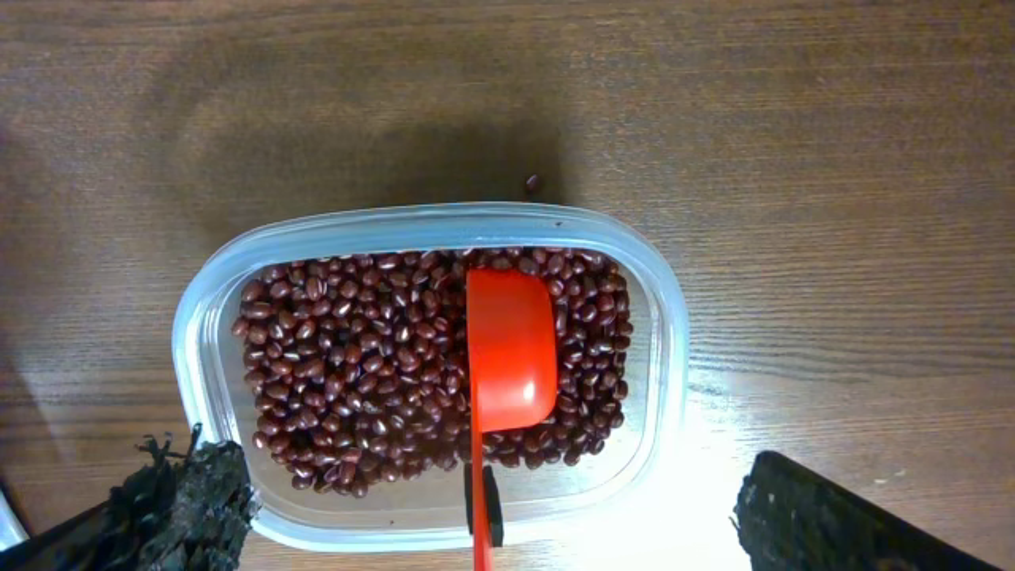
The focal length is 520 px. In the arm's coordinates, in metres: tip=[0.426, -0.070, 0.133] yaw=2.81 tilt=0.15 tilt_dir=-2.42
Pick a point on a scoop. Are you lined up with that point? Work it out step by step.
Scoop: at (509, 310)
Spot straight below the gripper: (485, 320)
Error right in the picture ≈ 0.008 m
Error up in the picture ≈ 0.002 m
Picture right, in the arm's axes = (cos(yaw), sin(yaw)) = (cos(2.81), sin(2.81)) = (-0.946, 0.326)
Picture up, in the arm's axes = (-sin(yaw), cos(yaw)) = (-0.326, -0.946)
Move = error right × picture right + error up × picture up = 0.008 × (-0.946, 0.326) + 0.002 × (-0.326, -0.946) = (-0.008, 0.001) m
New position = tip + move = (0.426, -0.070) + (-0.008, 0.001) = (0.418, -0.069) m
Distance to move = √((-0.008)² + 0.001²) = 0.008 m
Lined up (within 0.02 m)? 0.008 < 0.02, so yes
